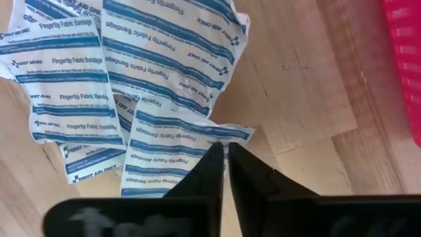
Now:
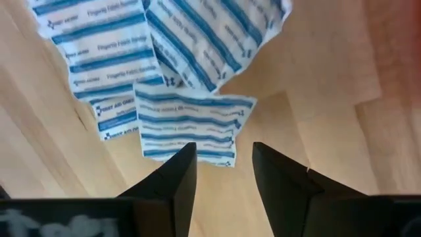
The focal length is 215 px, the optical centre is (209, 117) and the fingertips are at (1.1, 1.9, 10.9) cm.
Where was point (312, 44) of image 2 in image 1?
[283, 76]
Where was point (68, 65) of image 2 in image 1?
[30, 104]
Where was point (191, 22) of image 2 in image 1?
[151, 62]
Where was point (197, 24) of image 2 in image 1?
[158, 61]
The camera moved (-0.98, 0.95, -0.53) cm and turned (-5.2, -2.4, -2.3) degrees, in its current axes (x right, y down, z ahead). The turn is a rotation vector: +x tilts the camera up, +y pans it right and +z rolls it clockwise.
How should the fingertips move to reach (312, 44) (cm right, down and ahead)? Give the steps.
Same point in image 1: (283, 76)
Lens distortion: small
With the camera's turn undone = (283, 76) rotated by (5.2, 2.4, 2.3) degrees = (297, 58)
Shift in x = 297 - 312 = -15 px
Pixels from centre = 297 - 209 = 88 px
Depth = (focal length · move right - pixels from centre · move ahead) / shift = (215 · (-0.98) - 88 · (-0.53)) / (-15) = (-210.7 - (-46.64)) / (-15) = -164.06 / (-15) = 10.9 cm
Right of the camera = (x - centre x) · depth / focal length = (312 - 209) · 10.9 / 215 = 5.2 cm
Down from the camera = (y - centre y) · depth / focal length = (44 - 117) · 10.9 / 215 = -3.7 cm
Offset = (right, down, depth) - fingertips = (5.2, -3.7, 10.9) - (1.1, 1.9, 10.9) = (4.1, -5.6, 0.0) cm
Between the fingers? no
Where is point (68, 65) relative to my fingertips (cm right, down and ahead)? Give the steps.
Same point in image 1: (30, 104)
Lens distortion: small
With the camera's turn undone = (30, 104) rotated by (5.2, 2.4, 2.3) degrees = (44, 78)
Shift in x = 44 - 68 = -24 px
Pixels from centre = 44 - 209 = -165 px
Depth = (focal length · move right - pixels from centre · move ahead) / shift = (215 · (-0.98) - (-165) · (-0.53)) / (-24) = (-210.7 - 87.45) / (-24) = -298.15 / (-24) = 12.4 cm
Right of the camera ≈ -8.3 cm
Down from the camera ≈ -3.0 cm
Offset = (right, down, depth) - fingertips = (-8.3, -3.0, 12.4) - (1.1, 1.9, 10.9) = (-9.4, -4.9, 1.5) cm
Between the fingers? no
